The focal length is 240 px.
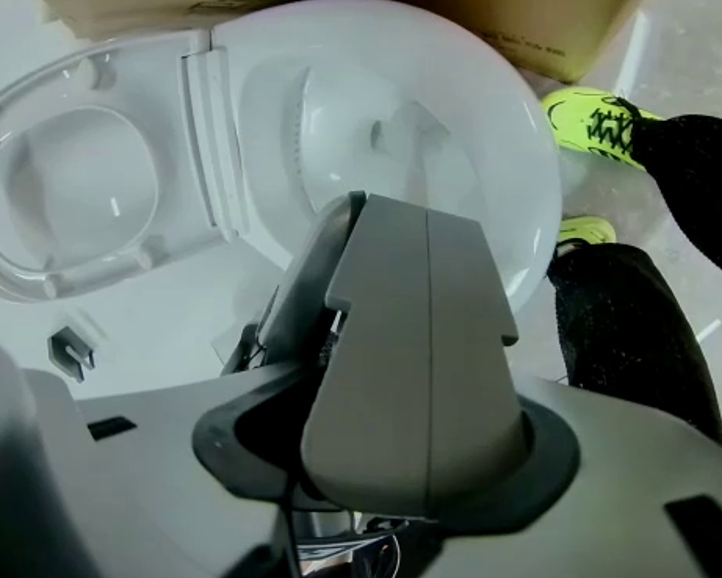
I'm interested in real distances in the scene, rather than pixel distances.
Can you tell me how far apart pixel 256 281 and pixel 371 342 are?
126.8 cm

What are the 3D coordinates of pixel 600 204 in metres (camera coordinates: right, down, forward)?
(0.508, -0.159, 0.330)

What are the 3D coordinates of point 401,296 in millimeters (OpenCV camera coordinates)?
(14, 3, 83)

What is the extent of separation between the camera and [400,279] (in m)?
0.09

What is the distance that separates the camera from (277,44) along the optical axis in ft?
0.51

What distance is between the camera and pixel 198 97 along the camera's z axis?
0.836 ft

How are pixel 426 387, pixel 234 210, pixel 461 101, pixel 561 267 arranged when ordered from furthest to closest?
pixel 234 210
pixel 561 267
pixel 461 101
pixel 426 387

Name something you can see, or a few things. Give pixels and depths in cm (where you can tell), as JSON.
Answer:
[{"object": "bowl", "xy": [514, 160], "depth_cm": 10.5}, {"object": "yellow-green shoe", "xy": [602, 127]}]

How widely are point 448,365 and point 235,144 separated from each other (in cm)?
41.1

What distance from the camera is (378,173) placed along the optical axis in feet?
1.49

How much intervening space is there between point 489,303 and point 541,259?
0.08 m

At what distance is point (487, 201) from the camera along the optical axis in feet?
0.43

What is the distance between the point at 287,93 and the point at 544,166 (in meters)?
0.37

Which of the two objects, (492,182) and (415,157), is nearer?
(492,182)

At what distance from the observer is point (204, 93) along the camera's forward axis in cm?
24.8

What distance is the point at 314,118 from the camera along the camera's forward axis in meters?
0.36

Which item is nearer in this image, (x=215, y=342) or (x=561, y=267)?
(x=561, y=267)

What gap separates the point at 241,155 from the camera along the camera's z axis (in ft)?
1.06
